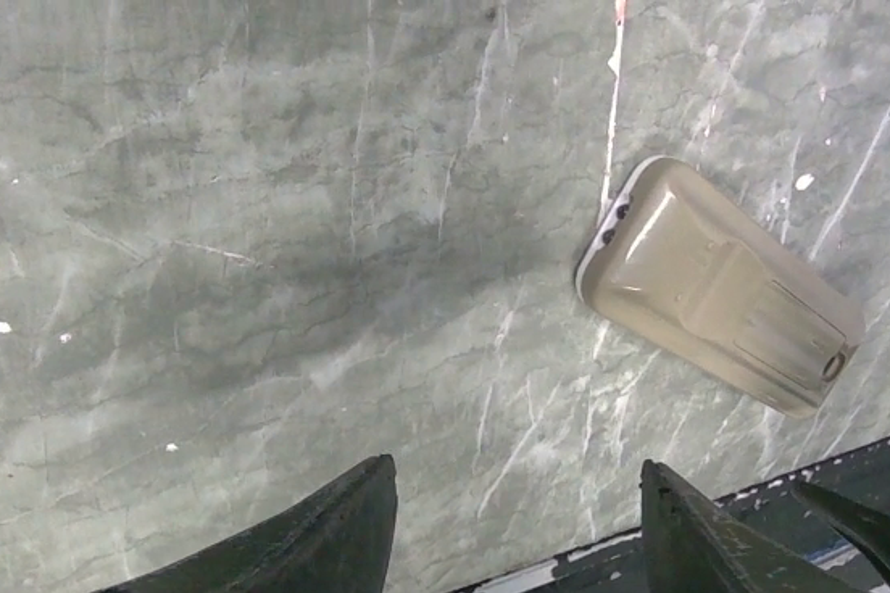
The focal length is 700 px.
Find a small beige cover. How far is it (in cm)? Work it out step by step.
Location: (686, 274)
Edges: (684, 359), (763, 229)
Apparent size = sqrt((763 - 684)^2 + (359 - 229)^2) = 152 px
Real size ≈ 4.7 cm
Distance = focal length * real size / apparent size = 700 * 4.7 / 152 = 21.6 cm
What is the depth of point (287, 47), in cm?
14.7
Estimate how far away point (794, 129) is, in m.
0.229
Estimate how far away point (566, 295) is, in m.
0.213
